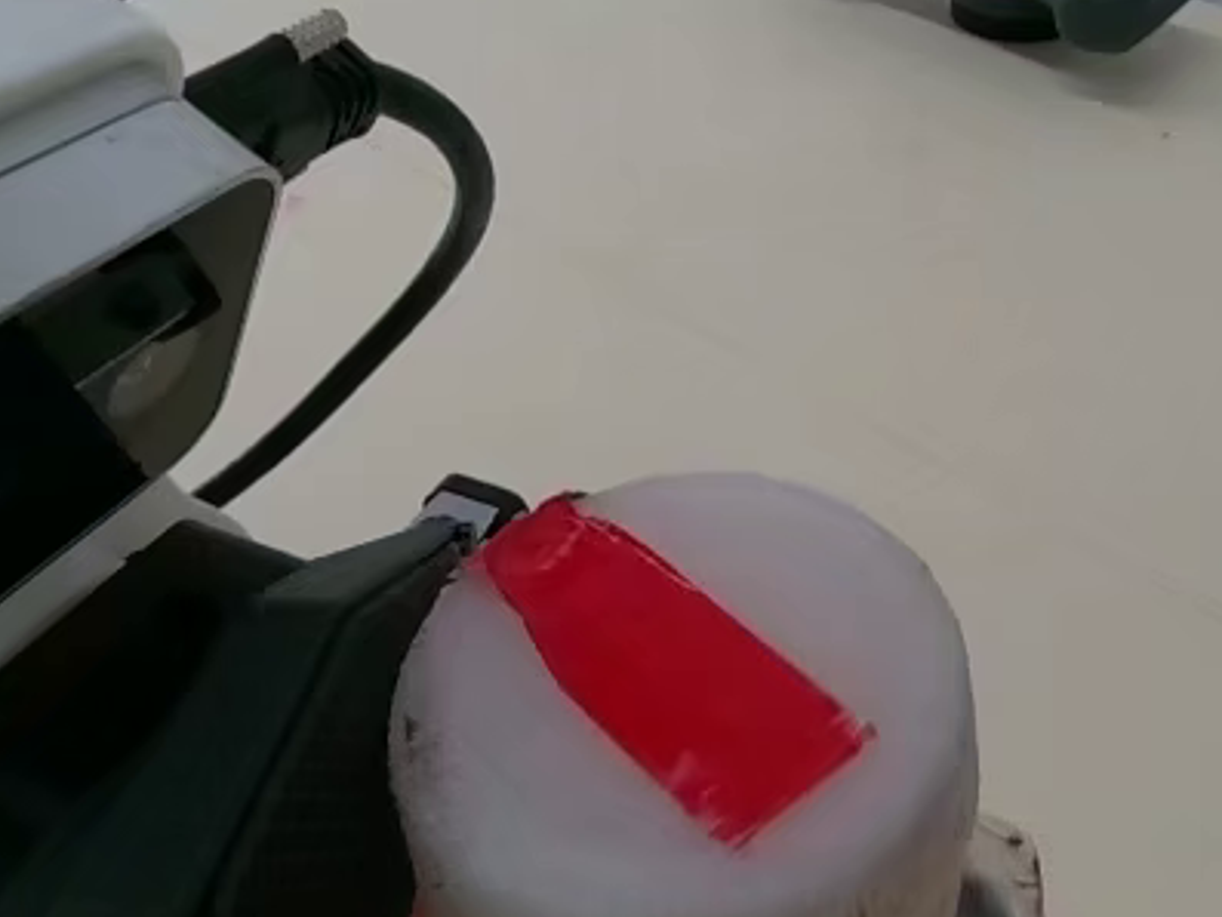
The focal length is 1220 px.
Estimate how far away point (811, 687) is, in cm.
8.4
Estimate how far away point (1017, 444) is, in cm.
36.5
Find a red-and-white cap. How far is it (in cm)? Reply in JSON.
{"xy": [678, 789], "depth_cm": 7.9}
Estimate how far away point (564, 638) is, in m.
0.087
